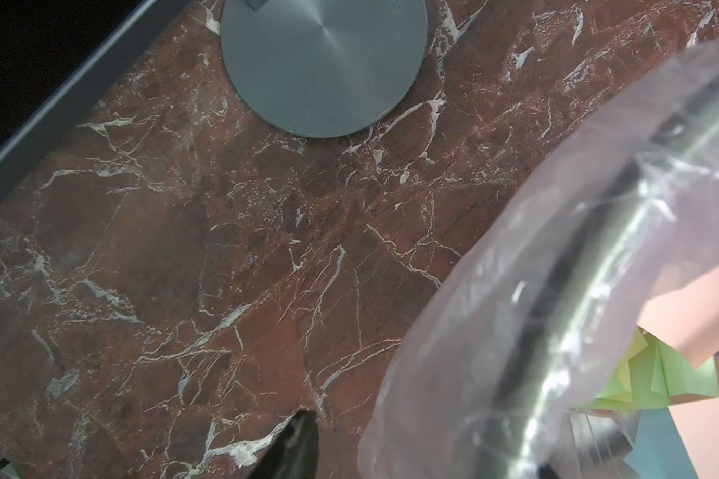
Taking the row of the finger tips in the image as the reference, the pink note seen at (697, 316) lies above it.
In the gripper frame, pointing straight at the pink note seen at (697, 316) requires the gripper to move down.
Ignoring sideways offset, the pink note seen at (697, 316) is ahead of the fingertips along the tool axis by 8.7 centimetres.
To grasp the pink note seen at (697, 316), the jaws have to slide right.
